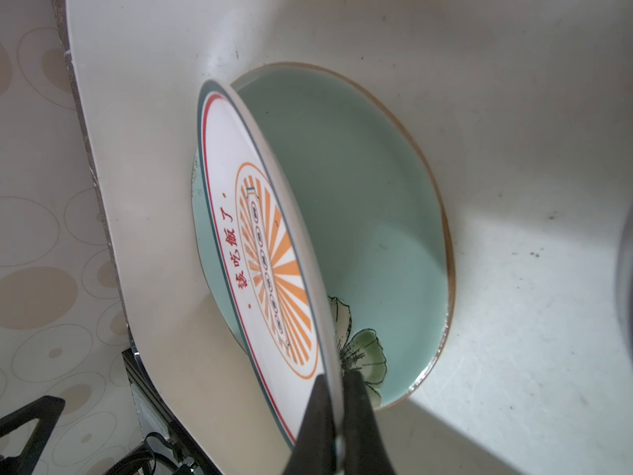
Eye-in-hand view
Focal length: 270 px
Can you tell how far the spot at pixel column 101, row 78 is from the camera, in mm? 161 mm or so.
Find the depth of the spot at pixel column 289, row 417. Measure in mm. It's 171 mm away.
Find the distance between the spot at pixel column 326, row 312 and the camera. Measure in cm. 7.4 cm, roughly.
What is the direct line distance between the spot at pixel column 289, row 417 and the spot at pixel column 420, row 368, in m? ~0.088 m
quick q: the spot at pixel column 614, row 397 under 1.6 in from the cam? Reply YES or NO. NO
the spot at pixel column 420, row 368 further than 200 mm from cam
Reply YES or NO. NO
